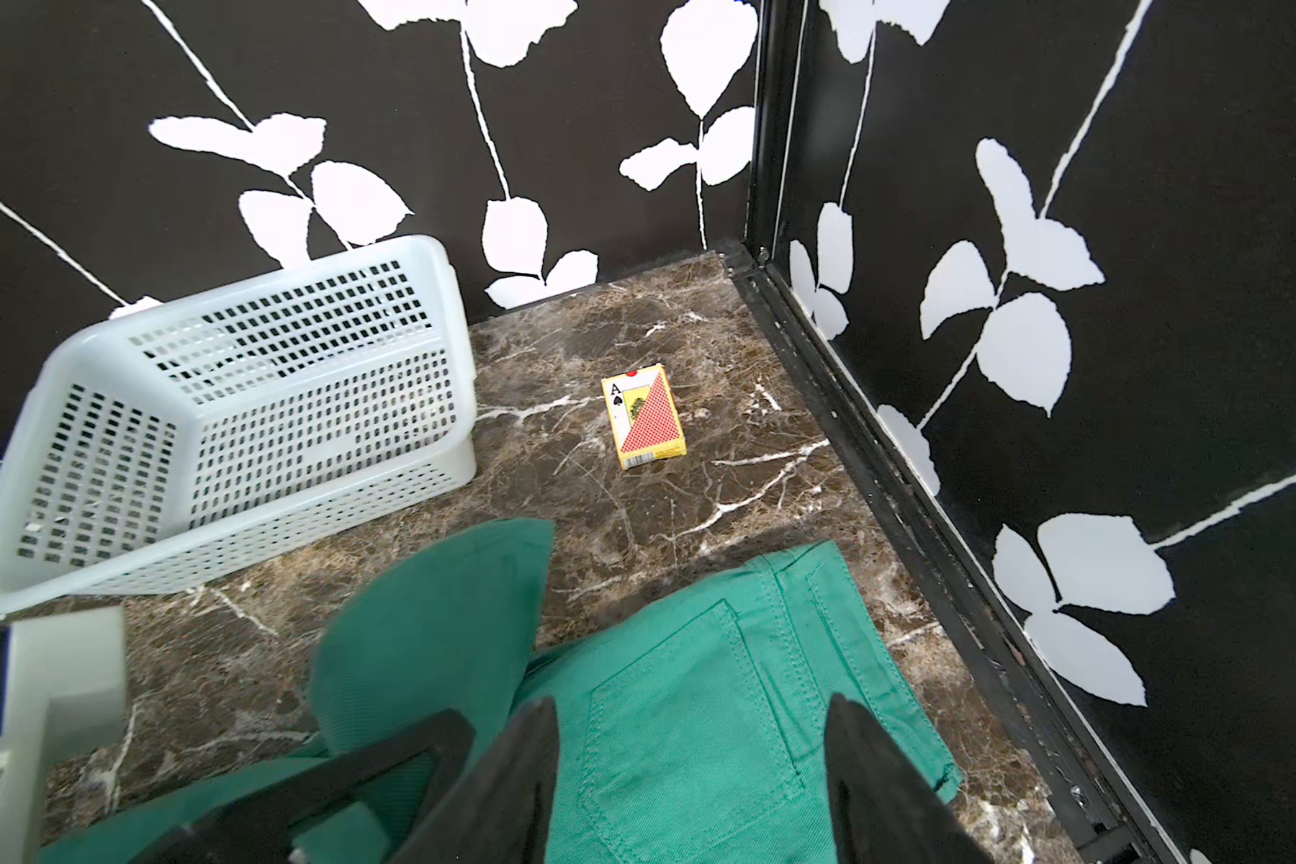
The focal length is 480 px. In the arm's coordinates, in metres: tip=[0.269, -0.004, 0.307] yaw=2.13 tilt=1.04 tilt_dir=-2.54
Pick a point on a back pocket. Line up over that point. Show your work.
Back pocket: pixel (674, 757)
Where the gripper would land: (714, 760)
Offset right in the picture ≈ -0.026 m
Offset up in the picture ≈ 0.001 m
Picture right, in the arm's axes = (cos(yaw), sin(yaw)) = (cos(2.13), sin(2.13)) = (-0.531, 0.848)
Picture up, in the arm's axes = (-sin(yaw), cos(yaw)) = (-0.848, -0.531)
Move = offset right × picture right + offset up × picture up = -0.026 × (-0.531, 0.848) + 0.001 × (-0.848, -0.531) = (0.013, -0.023) m
New position = tip + move = (0.269, -0.004) + (0.013, -0.023) = (0.282, -0.027) m
Length of the move = √(0.013² + (-0.023)²) = 0.026 m
Lined up before the move (within 0.02 m)? 0.026 ≥ 0.02, so no
